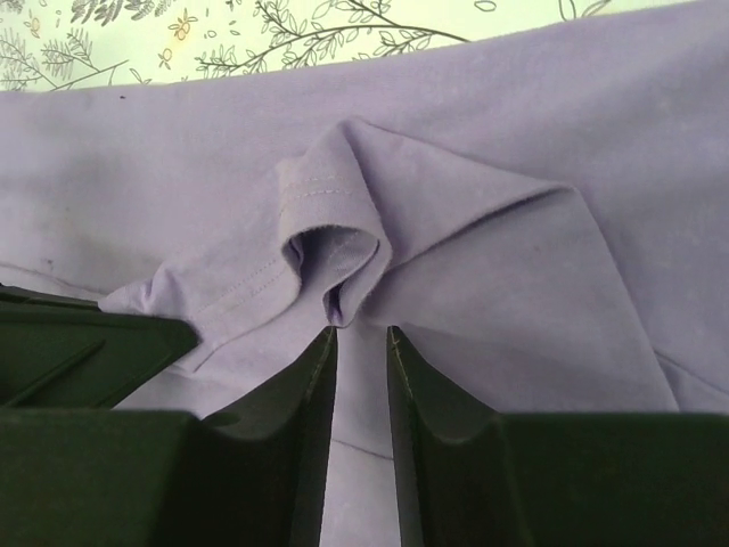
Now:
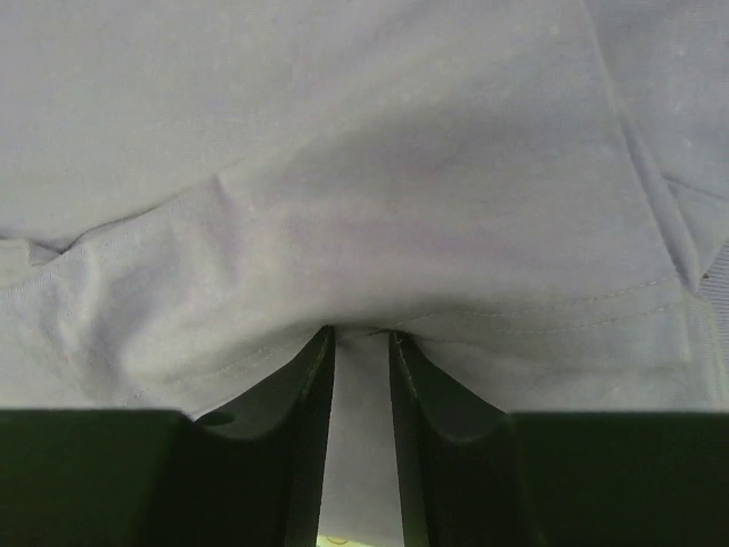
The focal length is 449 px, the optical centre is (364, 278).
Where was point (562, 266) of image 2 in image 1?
hidden
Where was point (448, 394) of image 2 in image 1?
on the gripper
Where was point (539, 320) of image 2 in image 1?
hidden
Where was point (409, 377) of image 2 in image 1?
on the gripper
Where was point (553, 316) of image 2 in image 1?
hidden
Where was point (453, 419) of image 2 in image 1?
on the gripper
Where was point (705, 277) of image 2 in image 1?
hidden
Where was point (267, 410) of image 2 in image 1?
on the gripper
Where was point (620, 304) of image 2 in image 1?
hidden
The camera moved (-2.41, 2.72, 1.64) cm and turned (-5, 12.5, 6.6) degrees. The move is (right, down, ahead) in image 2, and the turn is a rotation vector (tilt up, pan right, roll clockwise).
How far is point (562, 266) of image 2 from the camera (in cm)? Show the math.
In image 1: hidden, so can't triangulate
Depth ≈ 12.1 cm
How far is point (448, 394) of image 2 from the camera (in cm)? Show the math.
In image 1: it moves with the camera, so can't triangulate
Depth ≈ 8.8 cm
